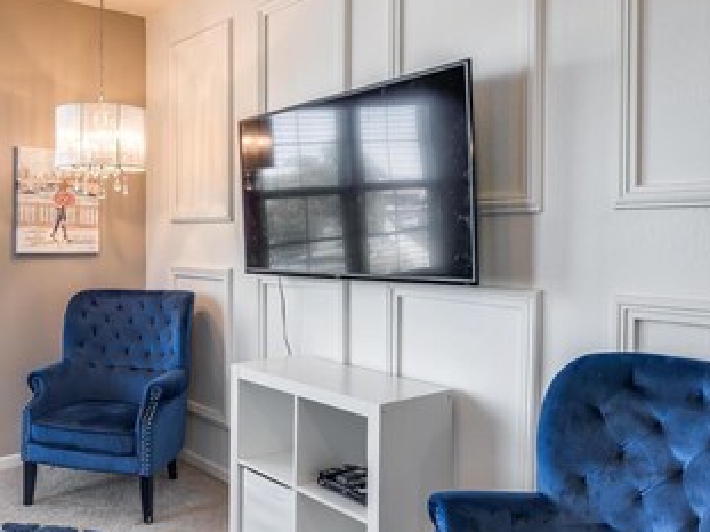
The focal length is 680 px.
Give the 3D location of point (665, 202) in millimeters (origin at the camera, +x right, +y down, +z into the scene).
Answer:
(819, -180, 2075)

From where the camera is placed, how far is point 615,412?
197 centimetres

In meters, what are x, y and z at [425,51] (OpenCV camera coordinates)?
(0.24, -0.81, 2.64)

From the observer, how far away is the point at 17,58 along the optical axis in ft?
11.3

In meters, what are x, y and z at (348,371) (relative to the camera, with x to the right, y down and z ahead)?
(-0.05, 0.42, 2.81)

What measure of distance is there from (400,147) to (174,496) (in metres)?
2.06

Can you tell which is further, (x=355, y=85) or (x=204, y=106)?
(x=204, y=106)

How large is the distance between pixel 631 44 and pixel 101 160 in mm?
2221

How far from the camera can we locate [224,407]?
11.8ft

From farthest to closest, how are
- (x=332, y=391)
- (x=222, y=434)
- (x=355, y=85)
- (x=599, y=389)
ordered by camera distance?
(x=222, y=434)
(x=355, y=85)
(x=332, y=391)
(x=599, y=389)

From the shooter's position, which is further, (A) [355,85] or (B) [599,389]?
(A) [355,85]

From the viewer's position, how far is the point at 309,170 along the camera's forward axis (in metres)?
2.82

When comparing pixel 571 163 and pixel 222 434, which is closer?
pixel 571 163

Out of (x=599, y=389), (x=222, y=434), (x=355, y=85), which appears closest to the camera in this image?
(x=599, y=389)

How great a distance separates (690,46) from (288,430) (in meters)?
1.96

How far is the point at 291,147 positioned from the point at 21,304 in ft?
6.13

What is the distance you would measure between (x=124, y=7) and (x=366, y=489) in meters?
3.07

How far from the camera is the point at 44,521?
287 cm

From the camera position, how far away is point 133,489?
3312 millimetres

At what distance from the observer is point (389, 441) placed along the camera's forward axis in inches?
90.9

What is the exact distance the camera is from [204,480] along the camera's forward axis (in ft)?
11.7

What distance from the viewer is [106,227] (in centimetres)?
392

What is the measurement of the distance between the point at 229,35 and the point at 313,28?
2.05ft
